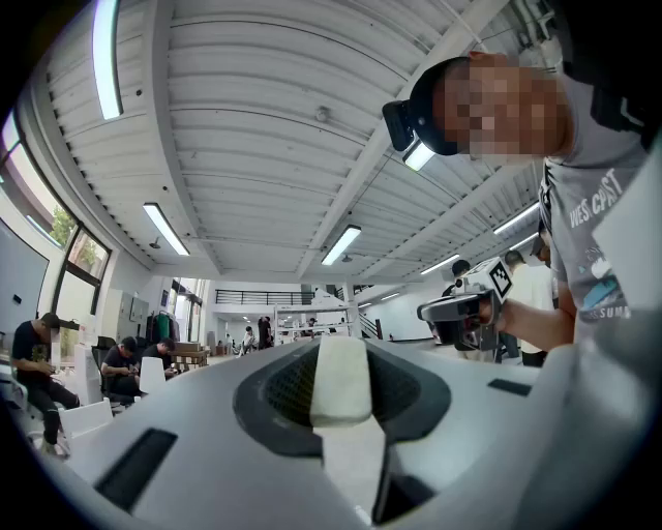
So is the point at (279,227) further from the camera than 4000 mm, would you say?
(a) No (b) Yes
(a) No
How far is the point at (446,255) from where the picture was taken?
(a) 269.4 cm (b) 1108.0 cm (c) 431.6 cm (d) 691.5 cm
(c) 431.6 cm
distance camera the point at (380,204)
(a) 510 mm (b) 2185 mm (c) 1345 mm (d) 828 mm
(b) 2185 mm
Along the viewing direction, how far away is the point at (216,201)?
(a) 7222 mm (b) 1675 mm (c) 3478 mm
(b) 1675 mm
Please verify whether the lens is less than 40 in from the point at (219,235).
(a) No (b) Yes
(a) No
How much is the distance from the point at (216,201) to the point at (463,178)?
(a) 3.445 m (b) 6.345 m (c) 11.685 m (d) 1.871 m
(a) 3.445 m
